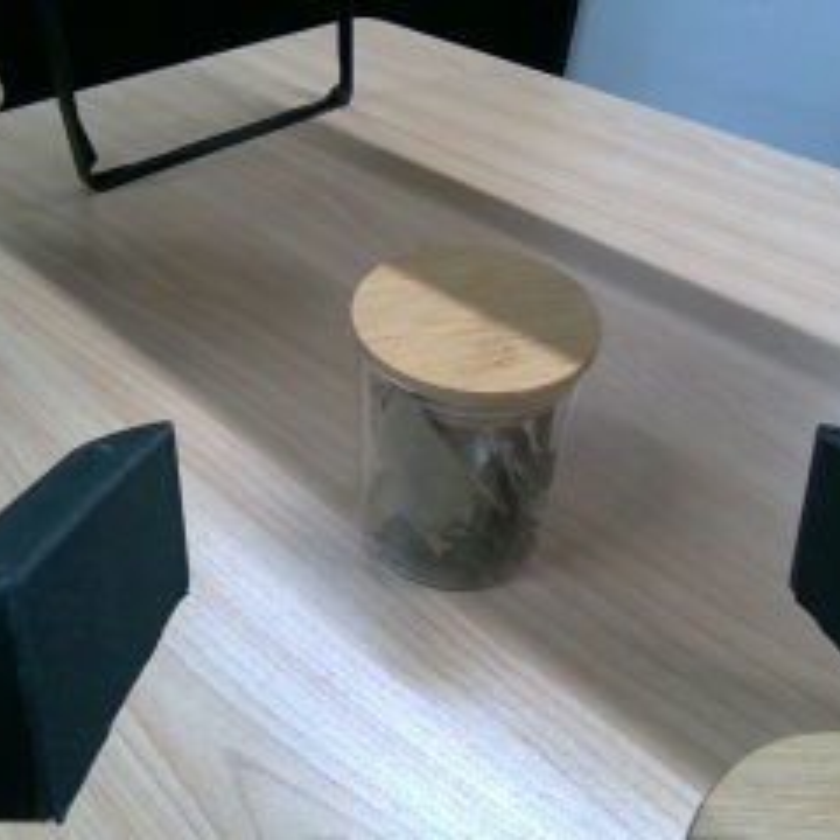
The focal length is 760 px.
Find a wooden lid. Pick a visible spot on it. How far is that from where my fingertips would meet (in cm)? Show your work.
Where the fingertips would meet: at (482, 463), depth ≈ 11.2 cm
Wooden lid: at (470, 320), depth ≈ 20.2 cm
Forward = object depth - fingertip depth = 20.2 - 11.2 = 9.0 cm
Right of the fingertips ≈ 0.4 cm
Down from the fingertips ≈ -3.3 cm
Total distance = √(forward² + right² + down²) = √(9.0² + 0.4² + (-3.3)²) = 9.6 cm
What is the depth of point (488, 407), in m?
0.186
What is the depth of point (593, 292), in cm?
36.8
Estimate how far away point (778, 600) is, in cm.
24.4
